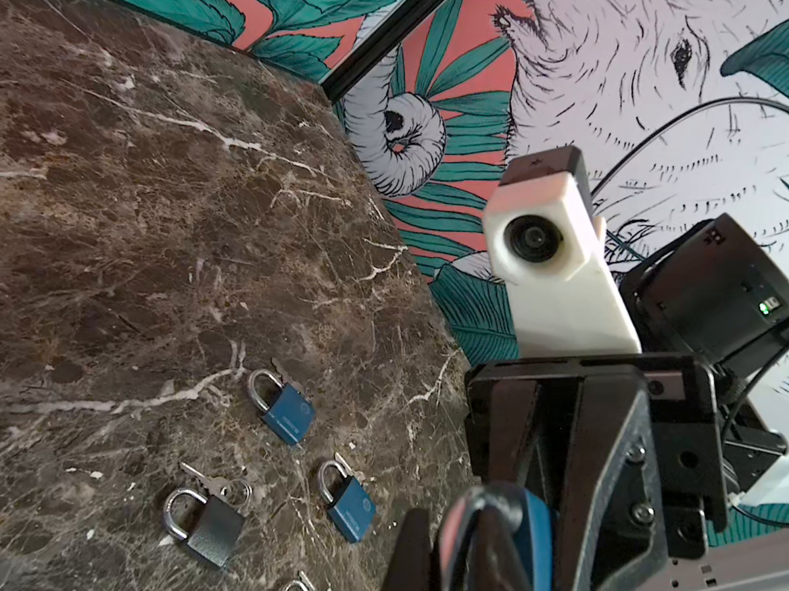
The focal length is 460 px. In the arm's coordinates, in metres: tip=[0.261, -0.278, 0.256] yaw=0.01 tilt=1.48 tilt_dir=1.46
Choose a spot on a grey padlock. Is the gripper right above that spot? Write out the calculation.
Grey padlock: at (208, 530)
Going straight down, the gripper lands: below the image
Error right in the image ~ 0.056 m
Error up in the image ~ 0.100 m
Image right, in the arm's axes = (cos(yaw), sin(yaw)) = (cos(0.01), sin(0.01)) = (1.000, 0.010)
Image up, in the arm's axes = (-sin(yaw), cos(yaw)) = (-0.010, 1.000)
Move = error right * image right + error up * image up = 0.056 * (1.000, 0.010) + 0.100 * (-0.010, 1.000) = (0.055, 0.101) m
New position = tip + move = (0.261, -0.278) + (0.055, 0.101) = (0.316, -0.177) m
Distance to move = sqrt(0.055**2 + 0.101**2) = 0.115 m
Lined up (within 0.02 m)? 0.115 >= 0.02, so no
